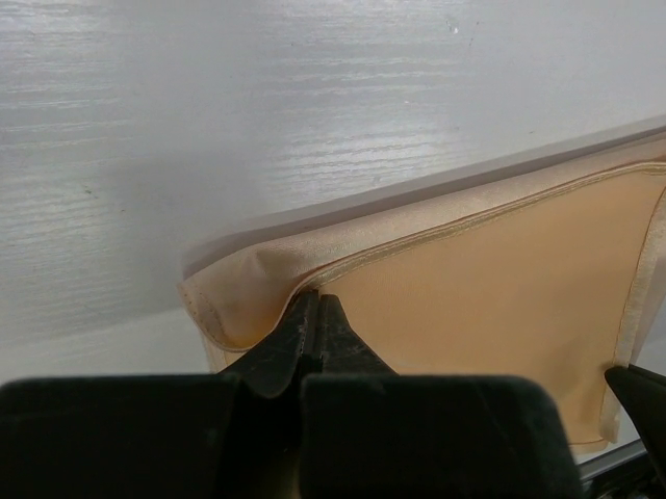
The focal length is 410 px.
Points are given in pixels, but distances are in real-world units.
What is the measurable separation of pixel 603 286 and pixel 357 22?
199 mm

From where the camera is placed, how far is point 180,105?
113 millimetres

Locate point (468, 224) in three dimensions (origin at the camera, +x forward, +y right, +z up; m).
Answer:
(0.170, 0.056, 0.013)

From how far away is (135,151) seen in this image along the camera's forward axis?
0.115 metres

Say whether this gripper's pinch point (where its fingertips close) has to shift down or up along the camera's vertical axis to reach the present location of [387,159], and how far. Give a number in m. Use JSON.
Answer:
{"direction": "up", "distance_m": 0.050}

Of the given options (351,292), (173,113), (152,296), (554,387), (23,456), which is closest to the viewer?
(23,456)

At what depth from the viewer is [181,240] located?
0.134m

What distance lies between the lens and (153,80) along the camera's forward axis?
10.8cm

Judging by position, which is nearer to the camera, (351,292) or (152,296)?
(152,296)

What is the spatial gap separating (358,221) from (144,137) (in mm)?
75

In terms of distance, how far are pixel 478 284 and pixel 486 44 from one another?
102 millimetres

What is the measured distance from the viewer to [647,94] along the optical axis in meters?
0.171

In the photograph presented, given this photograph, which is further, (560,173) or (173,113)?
(560,173)

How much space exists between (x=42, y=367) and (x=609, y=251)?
0.856 ft

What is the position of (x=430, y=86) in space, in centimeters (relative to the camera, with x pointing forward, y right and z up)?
(13.6, 3.2, 5.6)

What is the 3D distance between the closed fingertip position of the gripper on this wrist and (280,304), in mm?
17

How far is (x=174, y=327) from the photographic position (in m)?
0.151

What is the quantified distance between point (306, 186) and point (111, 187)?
0.195 ft

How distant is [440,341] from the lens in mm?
201

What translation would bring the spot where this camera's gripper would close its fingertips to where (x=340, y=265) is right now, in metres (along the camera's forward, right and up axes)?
(0.007, 0.008, 0.012)

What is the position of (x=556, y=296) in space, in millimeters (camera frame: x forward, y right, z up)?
(216, 118, -22)

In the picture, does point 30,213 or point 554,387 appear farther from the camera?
point 554,387

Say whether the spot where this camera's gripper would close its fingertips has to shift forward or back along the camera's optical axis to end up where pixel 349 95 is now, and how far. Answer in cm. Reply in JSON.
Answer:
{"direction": "back", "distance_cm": 2.2}

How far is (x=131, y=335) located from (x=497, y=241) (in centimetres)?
15.5

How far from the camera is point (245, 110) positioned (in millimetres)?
119

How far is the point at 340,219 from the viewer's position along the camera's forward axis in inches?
5.92

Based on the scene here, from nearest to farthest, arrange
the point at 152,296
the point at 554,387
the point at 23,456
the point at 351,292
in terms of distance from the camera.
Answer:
the point at 23,456
the point at 152,296
the point at 351,292
the point at 554,387
